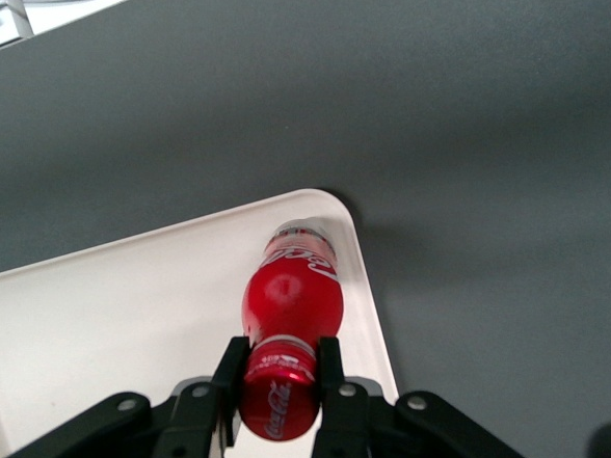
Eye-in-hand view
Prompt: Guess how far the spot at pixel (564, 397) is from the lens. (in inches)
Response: 12.1 in

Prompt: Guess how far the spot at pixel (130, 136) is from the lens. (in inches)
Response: 12.7 in

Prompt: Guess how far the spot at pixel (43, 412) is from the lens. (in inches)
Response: 14.2 in

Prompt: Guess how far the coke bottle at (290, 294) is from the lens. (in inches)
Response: 6.8 in

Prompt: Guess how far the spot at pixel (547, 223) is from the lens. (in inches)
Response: 11.6 in

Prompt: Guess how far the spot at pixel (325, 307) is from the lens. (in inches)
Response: 6.9 in

